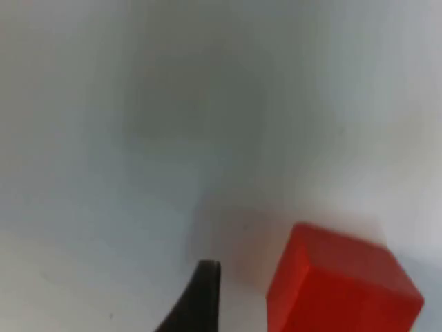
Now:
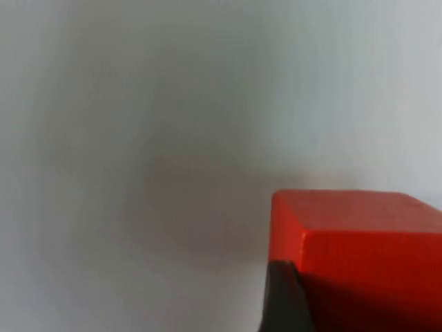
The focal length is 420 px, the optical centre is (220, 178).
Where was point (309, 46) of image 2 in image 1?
[348, 45]
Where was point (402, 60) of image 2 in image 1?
[440, 63]
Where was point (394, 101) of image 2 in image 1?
[427, 102]
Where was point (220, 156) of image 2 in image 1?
[256, 142]
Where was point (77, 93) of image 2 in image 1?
[133, 78]
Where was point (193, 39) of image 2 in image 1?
[238, 34]
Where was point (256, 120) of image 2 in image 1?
[292, 111]
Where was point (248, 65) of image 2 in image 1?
[288, 60]
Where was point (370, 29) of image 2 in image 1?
[410, 31]
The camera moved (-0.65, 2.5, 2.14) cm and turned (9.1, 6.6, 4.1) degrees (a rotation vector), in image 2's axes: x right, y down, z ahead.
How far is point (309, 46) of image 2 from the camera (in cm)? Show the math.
Same point in image 1: (348, 45)
Lens distortion: small
Corrected for the turn = (348, 45) rotated by (-9.1, -6.6, -4.1) degrees = (286, 111)
Disparity in y = 111 - 46 = 65 px
Pixels from centre = 111 - 178 = -67 px
Depth = (focal length * move down - pixels from centre * move ahead) / disparity = (420 * 2.5 - (-67) * 2.14) / 65 = (1050 - (-143.38)) / 65 = 1193.38 / 65 = 18.4 cm
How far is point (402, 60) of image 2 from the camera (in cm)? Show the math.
Same point in image 1: (440, 63)
Lens distortion: small
Corrected for the turn = (440, 63) rotated by (-9.1, -6.6, -4.1) degrees = (370, 124)
Disparity in y = 124 - 60 = 64 px
Pixels from centre = 124 - 178 = -54 px
Depth = (focal length * move down - pixels from centre * move ahead) / disparity = (420 * 2.5 - (-54) * 2.14) / 64 = (1050 - (-115.56)) / 64 = 1165.56 / 64 = 18.2 cm
